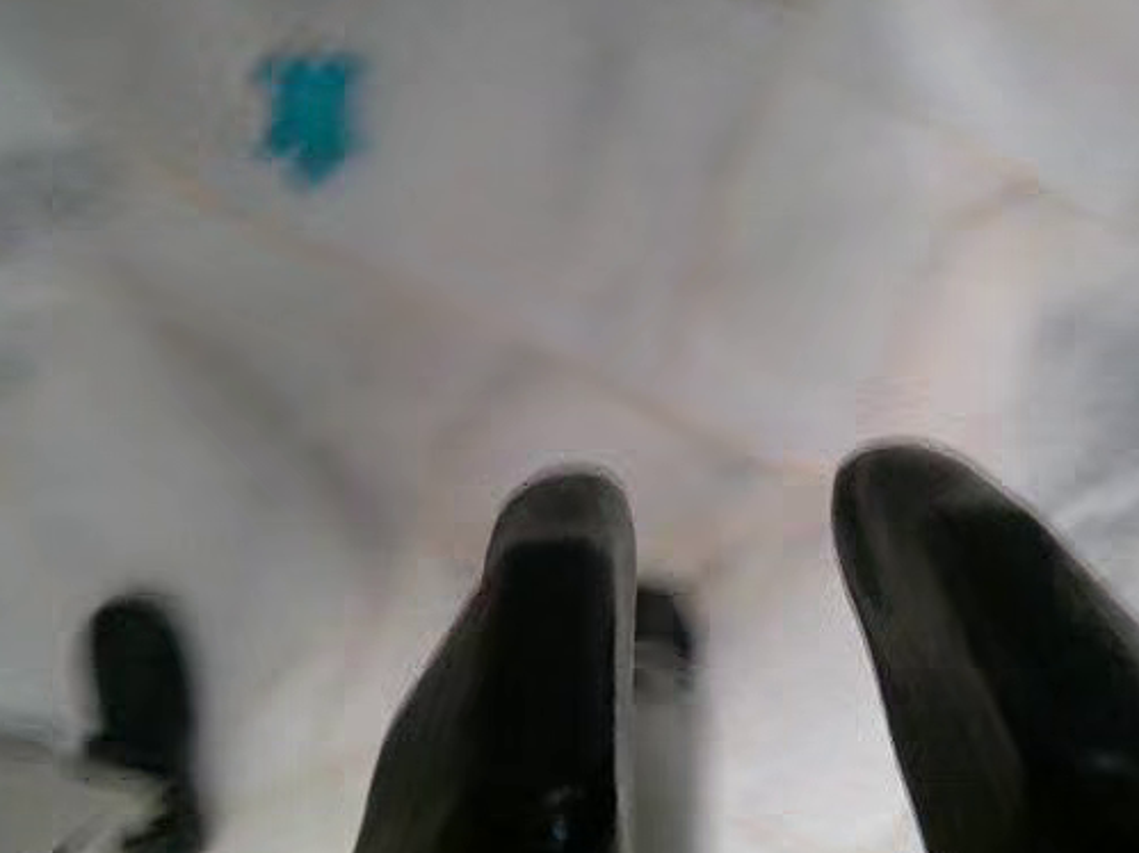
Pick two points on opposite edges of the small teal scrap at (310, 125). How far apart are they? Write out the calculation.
Real span ≈ 9.2 cm
Edge pixels: (310, 53), (310, 185)
Apparent span = 185 - 53 = 132 px
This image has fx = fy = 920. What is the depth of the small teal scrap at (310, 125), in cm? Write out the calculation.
Depth = focal length × real span / apparent span = 920 × 9.2 / 132 = 64.1 cm
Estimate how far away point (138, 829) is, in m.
0.635
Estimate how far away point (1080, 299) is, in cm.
63.7
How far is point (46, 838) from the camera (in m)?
0.477
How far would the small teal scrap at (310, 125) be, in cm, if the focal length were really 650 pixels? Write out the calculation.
Depth = focal length × real span / apparent span = 650 × 9.2 / 132 = 45.3 cm
